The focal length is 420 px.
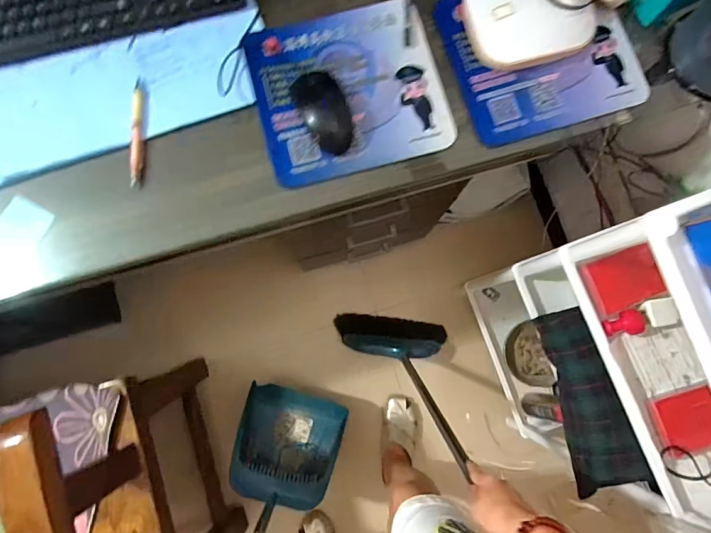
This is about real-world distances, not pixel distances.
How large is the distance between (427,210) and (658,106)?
47.8 cm

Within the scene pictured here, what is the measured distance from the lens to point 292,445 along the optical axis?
1.076 m

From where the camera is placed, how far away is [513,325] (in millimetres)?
1226

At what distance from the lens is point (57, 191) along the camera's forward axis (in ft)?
1.743

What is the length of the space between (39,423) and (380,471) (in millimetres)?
922

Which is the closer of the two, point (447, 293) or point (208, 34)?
point (208, 34)

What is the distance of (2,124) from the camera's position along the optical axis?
529 mm

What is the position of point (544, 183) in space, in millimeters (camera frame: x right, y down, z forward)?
(598, -263, 1326)

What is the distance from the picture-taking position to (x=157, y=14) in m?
0.547

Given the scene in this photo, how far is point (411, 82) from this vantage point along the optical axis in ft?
1.834

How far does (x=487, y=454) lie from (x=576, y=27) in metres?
1.104

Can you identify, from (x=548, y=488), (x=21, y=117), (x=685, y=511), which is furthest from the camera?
(x=548, y=488)

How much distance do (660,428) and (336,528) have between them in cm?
91.5

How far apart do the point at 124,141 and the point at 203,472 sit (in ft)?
2.913

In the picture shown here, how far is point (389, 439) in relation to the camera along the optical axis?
1232mm

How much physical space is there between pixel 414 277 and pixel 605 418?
2.167 ft

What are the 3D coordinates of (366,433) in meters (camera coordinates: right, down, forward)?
(0.033, 0.496, 1.248)

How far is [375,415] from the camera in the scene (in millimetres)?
1246

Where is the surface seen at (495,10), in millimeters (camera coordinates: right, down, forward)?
(179, -327, 536)

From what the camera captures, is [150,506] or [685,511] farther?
[150,506]

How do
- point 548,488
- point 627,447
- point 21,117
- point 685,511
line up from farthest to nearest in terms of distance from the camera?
point 548,488 → point 627,447 → point 685,511 → point 21,117

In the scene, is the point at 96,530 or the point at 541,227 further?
the point at 541,227

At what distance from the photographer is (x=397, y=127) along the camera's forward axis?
54.2cm
